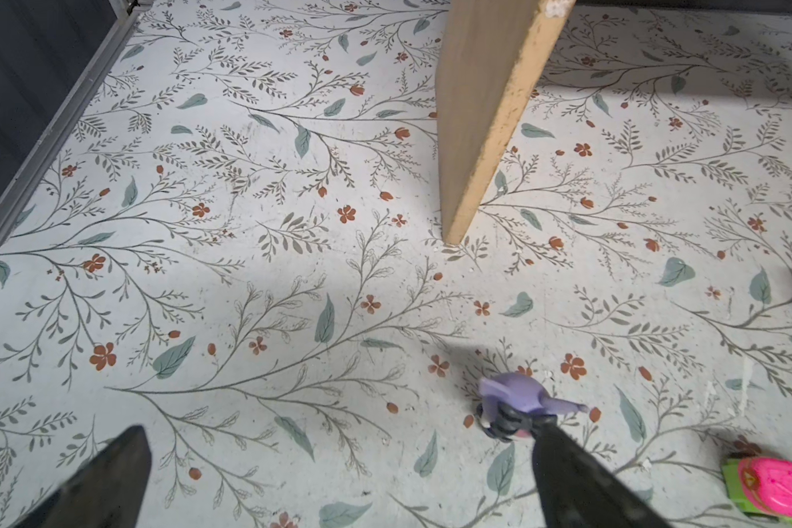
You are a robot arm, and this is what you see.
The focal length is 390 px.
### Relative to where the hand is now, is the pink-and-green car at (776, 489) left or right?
From the hand's current position, the pink-and-green car at (776, 489) is to the right.

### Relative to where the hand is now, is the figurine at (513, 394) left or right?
From the hand's current position, the figurine at (513, 394) is to the right.

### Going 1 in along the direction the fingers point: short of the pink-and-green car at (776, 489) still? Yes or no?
Yes.

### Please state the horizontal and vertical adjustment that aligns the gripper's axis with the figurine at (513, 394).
To line the gripper up with the figurine at (513, 394) in its own frame, it should move 0.097 m to the right and 0.084 m down.

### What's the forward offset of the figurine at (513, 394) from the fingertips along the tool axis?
Along where the gripper points, the separation between its tips and the figurine at (513, 394) is 0.088 m.

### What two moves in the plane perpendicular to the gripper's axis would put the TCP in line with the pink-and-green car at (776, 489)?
In the gripper's own frame, pointing the fingers straight at the pink-and-green car at (776, 489) calls for a shift of 0.235 m to the right and 0.122 m down.

